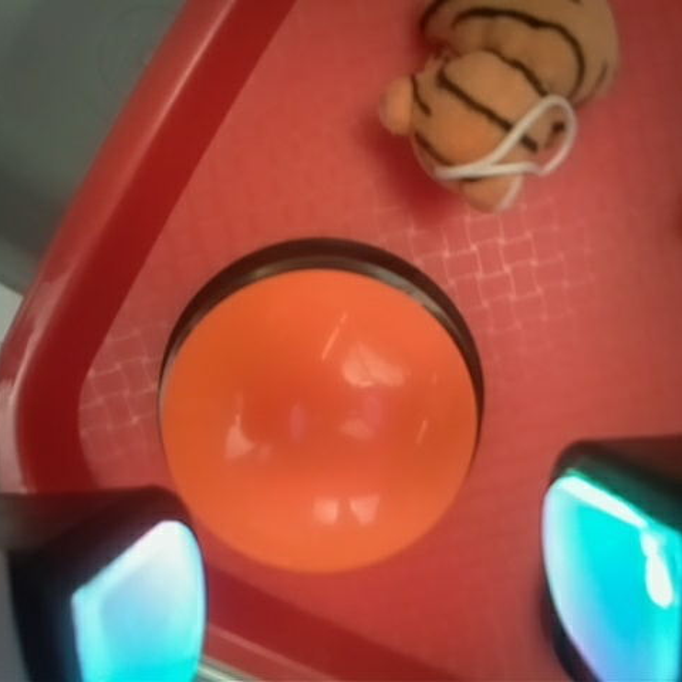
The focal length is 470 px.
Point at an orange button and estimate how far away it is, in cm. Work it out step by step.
Location: (321, 405)
Edges: (171, 469), (467, 370)
Size in the image = sqrt((467 - 171)^2 + (469 - 370)^2) = 312 px
Actual size ≈ 6.8 cm
Depth = focal length * actual size / size in the image = 470 * 6.8 / 312 = 10.2 cm
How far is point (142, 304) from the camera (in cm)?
12.8
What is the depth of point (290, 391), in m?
0.099
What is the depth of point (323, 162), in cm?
12.6
